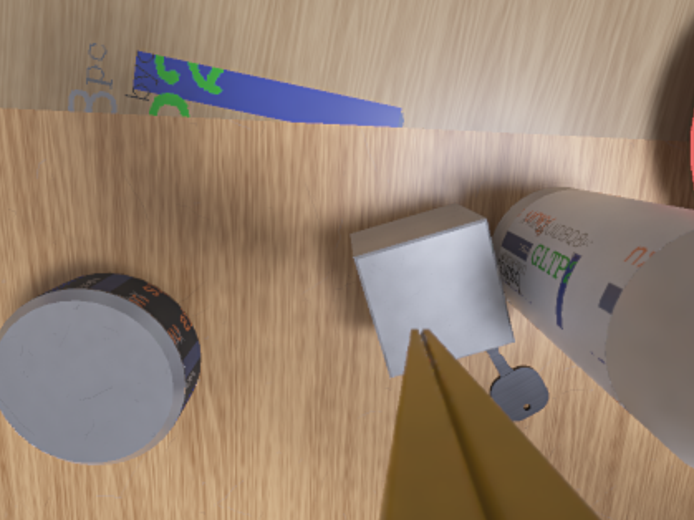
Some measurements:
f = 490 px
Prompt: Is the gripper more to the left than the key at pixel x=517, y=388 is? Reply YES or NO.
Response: YES

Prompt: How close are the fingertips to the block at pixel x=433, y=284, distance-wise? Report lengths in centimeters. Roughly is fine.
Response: Something like 6 cm.

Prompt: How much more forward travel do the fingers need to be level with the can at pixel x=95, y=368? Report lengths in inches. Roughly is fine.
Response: Something like 3 in.

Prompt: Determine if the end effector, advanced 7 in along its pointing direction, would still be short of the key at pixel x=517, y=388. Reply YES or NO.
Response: NO

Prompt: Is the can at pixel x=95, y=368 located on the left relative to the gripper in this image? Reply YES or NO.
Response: YES

